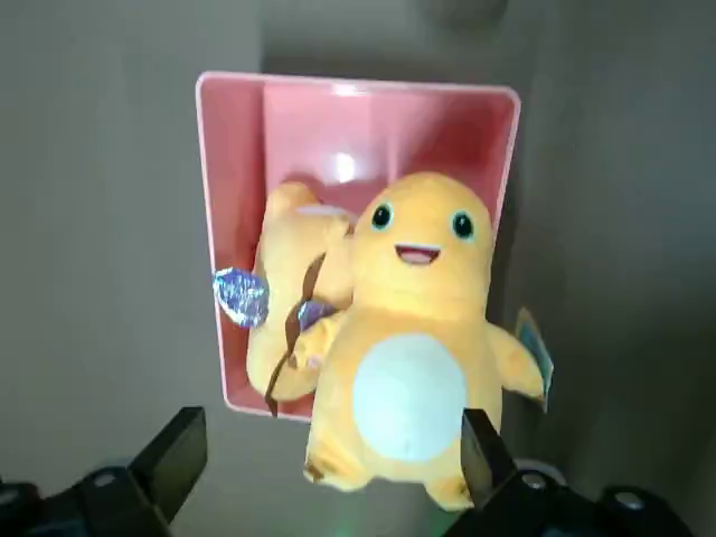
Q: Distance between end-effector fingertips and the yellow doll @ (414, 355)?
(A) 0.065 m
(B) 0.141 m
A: B
